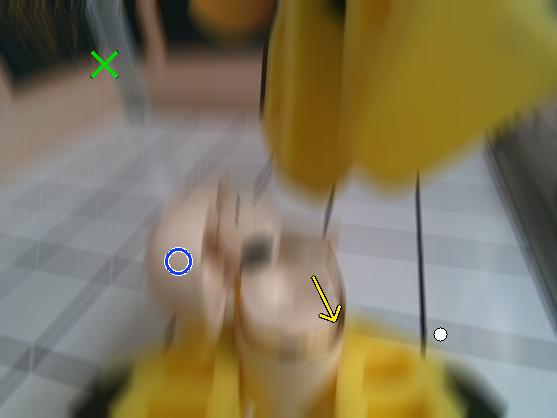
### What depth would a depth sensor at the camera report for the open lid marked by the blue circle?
5.7 cm.

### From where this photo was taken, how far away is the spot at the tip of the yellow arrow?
6.3 cm.

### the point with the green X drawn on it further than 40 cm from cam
Yes.

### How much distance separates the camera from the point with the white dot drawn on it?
26.8 cm.

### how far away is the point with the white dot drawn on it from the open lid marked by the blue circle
27.1 cm.

